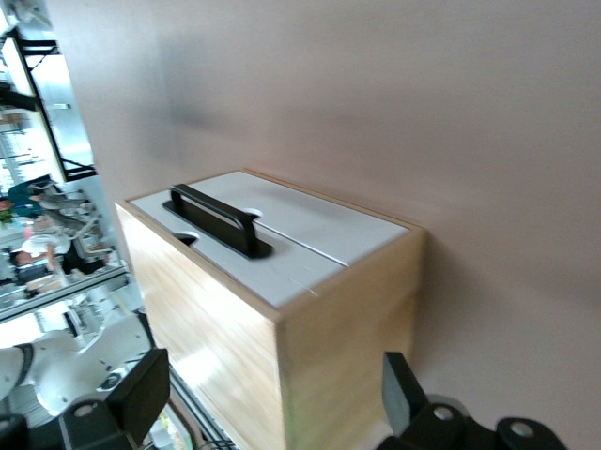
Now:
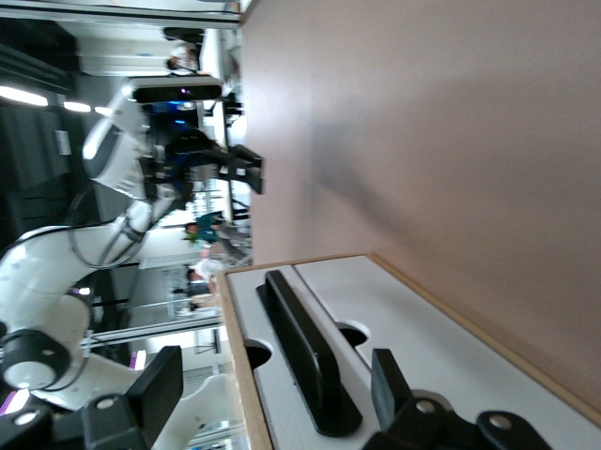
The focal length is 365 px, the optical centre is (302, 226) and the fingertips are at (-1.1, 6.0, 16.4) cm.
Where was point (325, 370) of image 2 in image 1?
[246, 226]
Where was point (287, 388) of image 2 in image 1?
[219, 248]
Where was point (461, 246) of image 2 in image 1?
[309, 145]
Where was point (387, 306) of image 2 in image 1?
[268, 196]
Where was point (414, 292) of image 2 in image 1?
[283, 186]
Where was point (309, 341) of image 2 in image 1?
[230, 214]
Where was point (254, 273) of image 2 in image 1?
[152, 196]
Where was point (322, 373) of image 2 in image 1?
[245, 228]
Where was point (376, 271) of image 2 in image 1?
[251, 178]
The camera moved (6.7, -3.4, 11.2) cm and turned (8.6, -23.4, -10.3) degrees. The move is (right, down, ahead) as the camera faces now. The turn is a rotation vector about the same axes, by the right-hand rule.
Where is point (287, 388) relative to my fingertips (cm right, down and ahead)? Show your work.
Same point in image 1: (219, 248)
Lens distortion: small
With the camera's turn undone = (219, 248) rotated by (-8.6, 23.4, 10.3) degrees = (362, 302)
Parallax in y = 302 - 388 = -86 px
Pixels from centre = 302 - 226 = 76 px
Depth = (focal length × move down - pixels from centre × move ahead) / parallax = (365 × (-3.4) - 76 × 11.2) / (-86) = (-1241 - 851.2) / (-86) = -2092.2 / (-86) = 24.3 cm
Right of the camera = (x - centre x) × depth / focal length = (287 - 302) × 24.3 / 365 = -1.0 cm
Down from the camera = (y - centre y) × depth / focal length = (388 - 226) × 24.3 / 365 = 10.8 cm
Offset = (right, down, depth) - fingertips = (-1.0, 10.8, 24.3) - (-1.1, 6.0, 16.4) = (0.1, 4.8, 7.9) cm
Between the fingers? no
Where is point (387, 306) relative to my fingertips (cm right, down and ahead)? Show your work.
Same point in image 1: (268, 196)
Lens distortion: small
With the camera's turn undone = (268, 196) rotated by (-8.6, 23.4, 10.3) degrees = (422, 259)
Parallax in y = 259 - 306 = -47 px
Pixels from centre = 259 - 226 = 33 px
Depth = (focal length × move down - pixels from centre × move ahead) / parallax = (365 × (-3.4) - 33 × 11.2) / (-47) = (-1241 - 369.6) / (-47) = -1610.6 / (-47) = 34.3 cm
Right of the camera = (x - centre x) × depth / focal length = (387 - 302) × 34.3 / 365 = 8.0 cm
Down from the camera = (y - centre y) × depth / focal length = (306 - 226) × 34.3 / 365 = 7.5 cm
Offset = (right, down, depth) - fingertips = (8.0, 7.5, 34.3) - (-1.1, 6.0, 16.4) = (9.1, 1.5, 17.9) cm
Between the fingers? no
